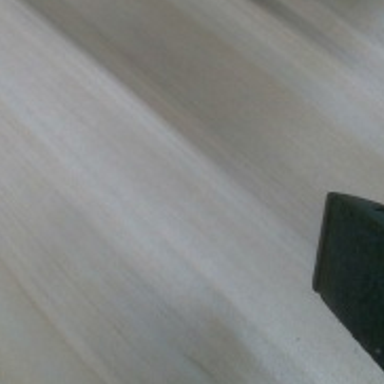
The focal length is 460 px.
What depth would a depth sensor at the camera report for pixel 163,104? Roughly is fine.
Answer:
16 centimetres
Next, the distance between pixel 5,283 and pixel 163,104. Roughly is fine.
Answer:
8 centimetres
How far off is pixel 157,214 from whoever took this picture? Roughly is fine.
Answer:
15 centimetres
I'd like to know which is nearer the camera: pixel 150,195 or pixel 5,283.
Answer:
Pixel 5,283
